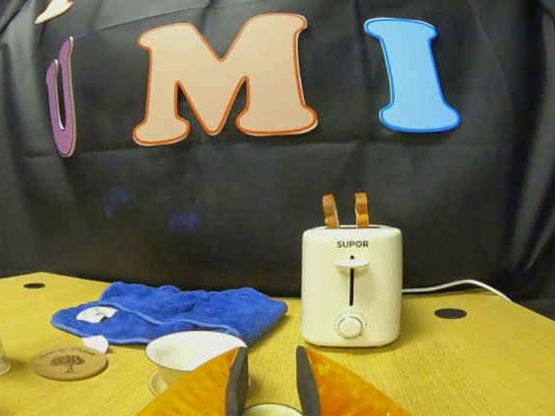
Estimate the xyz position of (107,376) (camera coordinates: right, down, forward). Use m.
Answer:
(-0.186, 0.208, 0.259)

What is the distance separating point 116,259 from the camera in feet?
2.207

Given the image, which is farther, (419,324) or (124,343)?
(419,324)

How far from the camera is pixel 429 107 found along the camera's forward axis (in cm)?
53.7

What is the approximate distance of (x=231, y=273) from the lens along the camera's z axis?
2.094ft

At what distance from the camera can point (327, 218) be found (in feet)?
1.475

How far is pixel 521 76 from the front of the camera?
0.483 m

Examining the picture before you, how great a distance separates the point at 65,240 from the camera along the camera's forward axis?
2.248 feet

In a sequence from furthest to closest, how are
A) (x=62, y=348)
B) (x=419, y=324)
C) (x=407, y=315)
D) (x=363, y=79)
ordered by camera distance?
1. (x=363, y=79)
2. (x=407, y=315)
3. (x=419, y=324)
4. (x=62, y=348)

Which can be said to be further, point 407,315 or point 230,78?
point 230,78

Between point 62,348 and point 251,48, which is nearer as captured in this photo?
point 62,348

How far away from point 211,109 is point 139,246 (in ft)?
1.227

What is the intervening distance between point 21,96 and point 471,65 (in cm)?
122.7

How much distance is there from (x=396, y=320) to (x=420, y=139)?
388 millimetres

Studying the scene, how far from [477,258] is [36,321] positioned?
0.826 metres

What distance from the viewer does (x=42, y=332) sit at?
13.39 inches

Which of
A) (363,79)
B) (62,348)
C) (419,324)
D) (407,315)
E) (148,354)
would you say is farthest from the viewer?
(363,79)

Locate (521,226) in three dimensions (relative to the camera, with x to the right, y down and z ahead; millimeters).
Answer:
(503, 41, 504)

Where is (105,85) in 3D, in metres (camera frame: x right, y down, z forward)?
(-0.410, -0.335, 0.619)

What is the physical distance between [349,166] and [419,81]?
0.827ft

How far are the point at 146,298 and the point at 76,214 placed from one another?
14.19 inches

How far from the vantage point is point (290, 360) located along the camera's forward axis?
13.38 inches

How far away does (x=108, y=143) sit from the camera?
63.2cm
